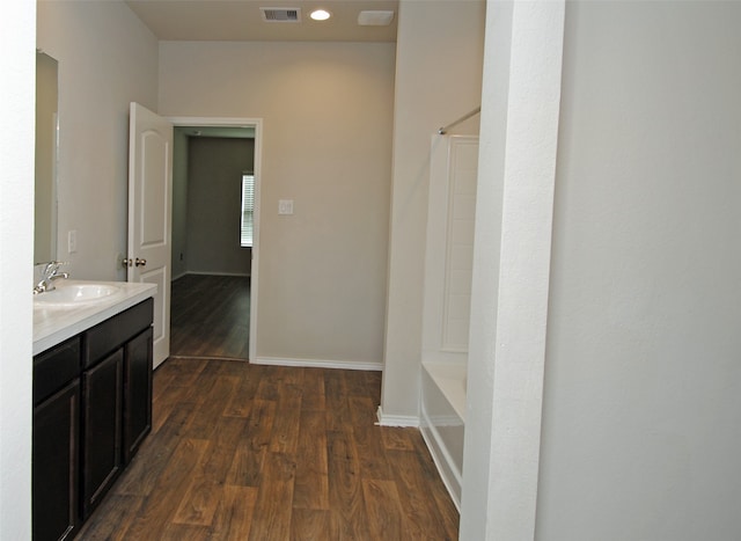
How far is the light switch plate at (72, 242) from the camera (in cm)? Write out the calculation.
Edges: (72, 230), (72, 253)
Physical size: about 13.0 cm
Size in pixels = 253 - 230 = 23 px
Focal length: about 520 px
Depth = focal length * physical size / size in pixels = 520 * 13.0 / 23 = 293.9 cm
